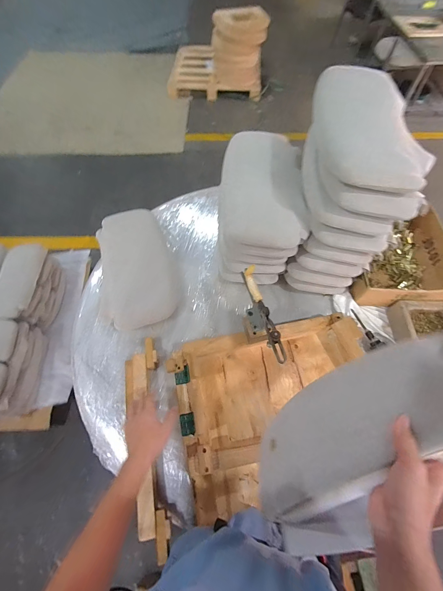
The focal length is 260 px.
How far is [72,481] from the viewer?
134.8 centimetres

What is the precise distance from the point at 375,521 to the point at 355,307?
59.0 cm

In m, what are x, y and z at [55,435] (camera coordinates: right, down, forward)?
(-0.887, 0.745, 1.392)

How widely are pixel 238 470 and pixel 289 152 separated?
89.1cm

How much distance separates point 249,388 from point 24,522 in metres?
1.46

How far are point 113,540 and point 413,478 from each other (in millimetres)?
460

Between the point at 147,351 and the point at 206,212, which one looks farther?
the point at 206,212

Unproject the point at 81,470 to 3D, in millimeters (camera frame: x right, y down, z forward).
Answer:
(-736, 919, 1370)

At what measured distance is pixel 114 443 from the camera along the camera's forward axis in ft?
2.24

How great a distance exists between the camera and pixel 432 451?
0.33 metres

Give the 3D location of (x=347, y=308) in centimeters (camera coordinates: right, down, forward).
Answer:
(40.2, 4.2, 83.0)

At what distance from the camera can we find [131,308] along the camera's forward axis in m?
0.82

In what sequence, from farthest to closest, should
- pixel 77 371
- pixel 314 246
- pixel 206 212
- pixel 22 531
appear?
1. pixel 22 531
2. pixel 206 212
3. pixel 77 371
4. pixel 314 246

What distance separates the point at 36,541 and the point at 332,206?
1.92 metres

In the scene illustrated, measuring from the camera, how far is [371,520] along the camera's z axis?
0.33 m

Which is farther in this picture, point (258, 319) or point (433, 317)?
point (433, 317)

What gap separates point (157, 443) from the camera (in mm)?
530

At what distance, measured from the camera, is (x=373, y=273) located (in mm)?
899

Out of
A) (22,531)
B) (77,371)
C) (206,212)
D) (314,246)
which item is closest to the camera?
(314,246)

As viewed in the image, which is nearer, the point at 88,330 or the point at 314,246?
the point at 314,246

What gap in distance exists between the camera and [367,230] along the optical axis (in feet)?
2.07

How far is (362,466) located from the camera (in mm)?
373

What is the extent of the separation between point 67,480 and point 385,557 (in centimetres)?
157.0
